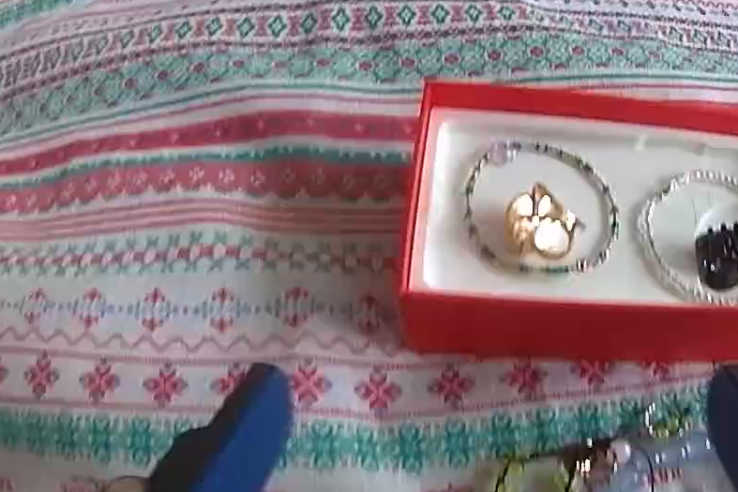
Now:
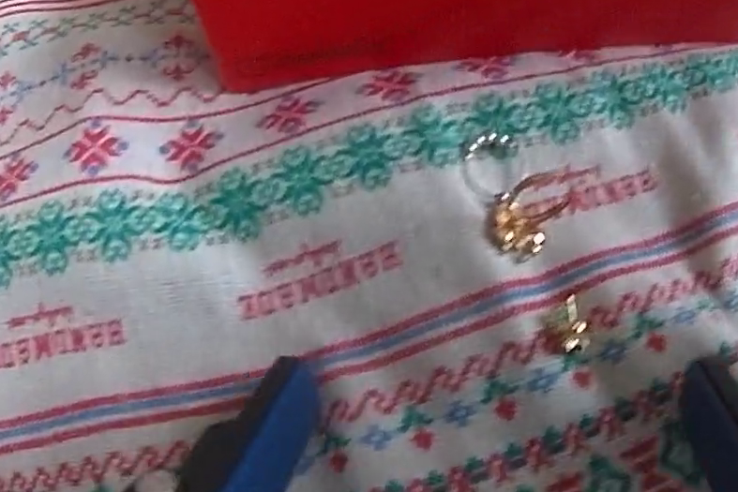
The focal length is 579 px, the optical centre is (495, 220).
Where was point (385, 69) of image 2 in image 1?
[522, 359]
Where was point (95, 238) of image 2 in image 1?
[309, 453]
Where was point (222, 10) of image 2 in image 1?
[421, 324]
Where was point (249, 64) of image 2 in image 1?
[428, 345]
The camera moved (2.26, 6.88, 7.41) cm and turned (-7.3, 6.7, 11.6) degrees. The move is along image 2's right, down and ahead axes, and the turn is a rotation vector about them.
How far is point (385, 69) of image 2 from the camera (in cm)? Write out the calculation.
In image 1: (522, 359)
Lens distortion: small
With the camera's turn undone = (522, 359) rotated by (7.3, -6.7, -11.6) degrees = (474, 282)
Parallax in y = 282 - 69 = 213 px
Pixels from centre = 282 - 220 = 62 px
Depth = (focal length · move down - pixels from centre · move ahead) / parallax = (579 · 6.88 - 62 · 7.41) / 213 = (3983.52 - 459.42) / 213 = 3524.1 / 213 = 16.5 cm
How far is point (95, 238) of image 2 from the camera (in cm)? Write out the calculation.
In image 1: (309, 453)
Lens distortion: too large to triangulate
Estimated depth ≈ 11.3 cm
